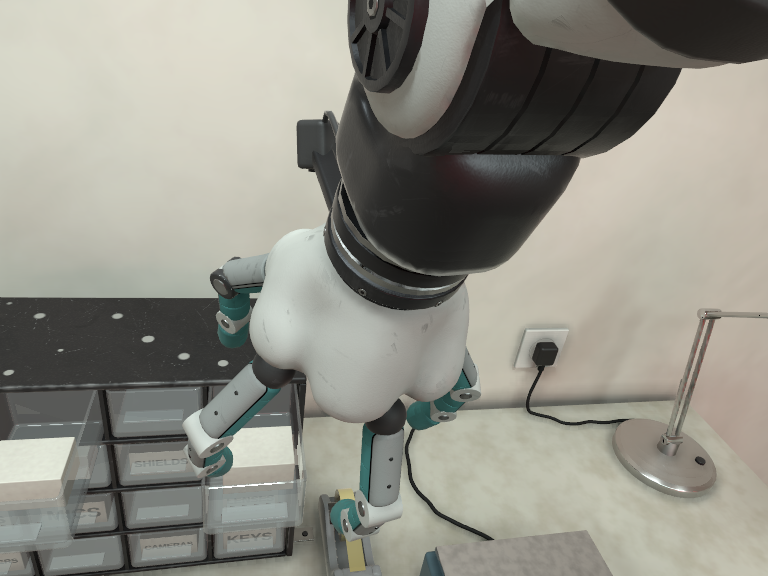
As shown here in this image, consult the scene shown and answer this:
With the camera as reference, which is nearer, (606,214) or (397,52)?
(397,52)

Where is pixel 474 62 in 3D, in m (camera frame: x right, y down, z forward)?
(0.019, -0.048, 0.120)

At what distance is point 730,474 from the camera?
0.98 metres

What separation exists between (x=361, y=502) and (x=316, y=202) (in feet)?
1.85

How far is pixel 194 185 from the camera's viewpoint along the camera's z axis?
735mm

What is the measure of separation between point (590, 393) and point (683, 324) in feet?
0.70

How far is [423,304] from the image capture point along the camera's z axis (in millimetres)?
210

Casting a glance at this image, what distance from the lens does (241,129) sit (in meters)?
0.71

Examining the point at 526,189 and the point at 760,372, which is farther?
the point at 760,372

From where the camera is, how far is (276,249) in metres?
0.26

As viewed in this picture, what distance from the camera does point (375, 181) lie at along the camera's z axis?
166 mm

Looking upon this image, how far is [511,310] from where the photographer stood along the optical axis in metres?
0.95

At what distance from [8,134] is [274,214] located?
0.32 m

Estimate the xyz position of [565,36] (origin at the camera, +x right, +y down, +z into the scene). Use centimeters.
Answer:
(3.3, -4.6, 10.4)

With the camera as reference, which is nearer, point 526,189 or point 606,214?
point 526,189

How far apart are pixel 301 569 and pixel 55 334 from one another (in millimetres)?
416

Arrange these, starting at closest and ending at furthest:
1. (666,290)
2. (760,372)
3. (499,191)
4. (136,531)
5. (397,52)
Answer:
(397,52)
(499,191)
(136,531)
(666,290)
(760,372)

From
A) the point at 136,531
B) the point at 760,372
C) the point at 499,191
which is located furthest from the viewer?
the point at 760,372

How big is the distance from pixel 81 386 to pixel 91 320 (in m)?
0.11

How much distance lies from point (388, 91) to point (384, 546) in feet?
2.46

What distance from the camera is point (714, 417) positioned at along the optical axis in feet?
4.03

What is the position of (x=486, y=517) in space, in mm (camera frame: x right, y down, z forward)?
(151, 339, 836)

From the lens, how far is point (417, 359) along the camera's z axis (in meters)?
0.23
